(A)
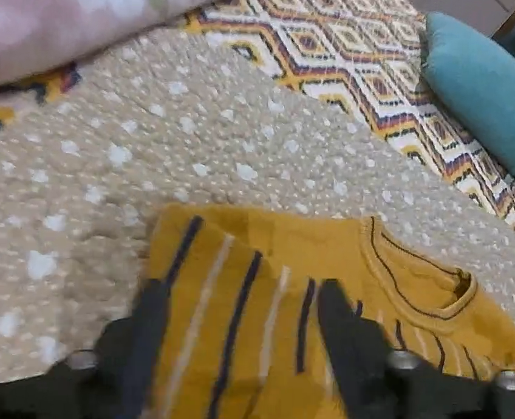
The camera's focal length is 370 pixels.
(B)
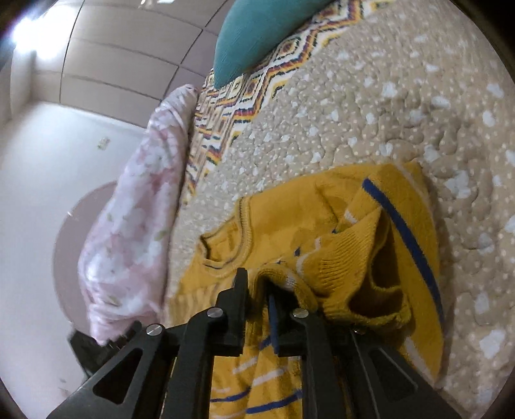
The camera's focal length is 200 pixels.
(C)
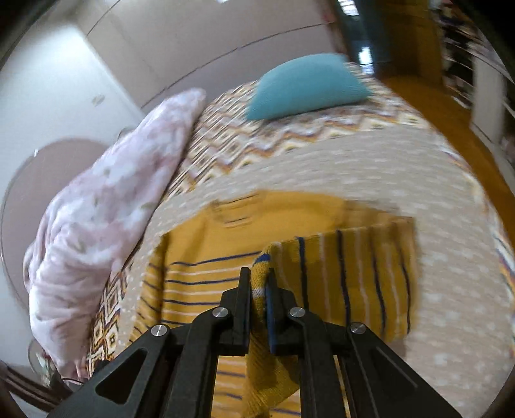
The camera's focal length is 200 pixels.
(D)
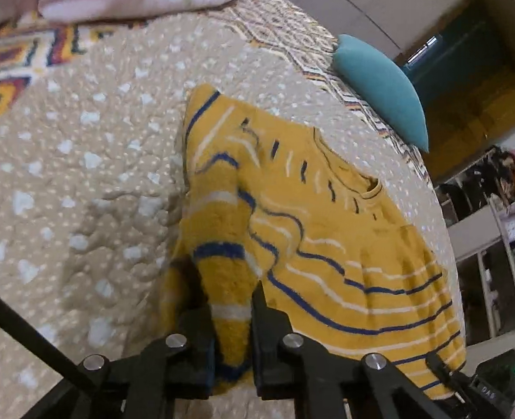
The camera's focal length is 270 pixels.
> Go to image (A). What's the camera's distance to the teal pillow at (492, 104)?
0.535 meters
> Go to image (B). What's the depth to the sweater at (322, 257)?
0.086 meters
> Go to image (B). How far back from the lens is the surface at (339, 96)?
0.151 meters
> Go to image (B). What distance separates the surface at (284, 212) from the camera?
0.167 meters
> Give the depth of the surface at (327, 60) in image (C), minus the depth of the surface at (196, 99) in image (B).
-0.454 meters
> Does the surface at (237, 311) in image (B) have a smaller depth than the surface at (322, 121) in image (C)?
Yep
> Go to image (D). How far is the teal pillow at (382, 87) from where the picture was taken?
0.671 meters
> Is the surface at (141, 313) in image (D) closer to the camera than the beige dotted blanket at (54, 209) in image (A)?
Yep
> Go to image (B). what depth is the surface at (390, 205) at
0.075 meters
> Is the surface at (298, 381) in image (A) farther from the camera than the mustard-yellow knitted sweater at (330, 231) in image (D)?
Nope
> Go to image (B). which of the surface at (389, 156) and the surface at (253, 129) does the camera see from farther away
The surface at (253, 129)
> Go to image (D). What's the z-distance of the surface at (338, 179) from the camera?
0.320 meters
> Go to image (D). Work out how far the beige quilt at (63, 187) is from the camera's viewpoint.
0.151 meters
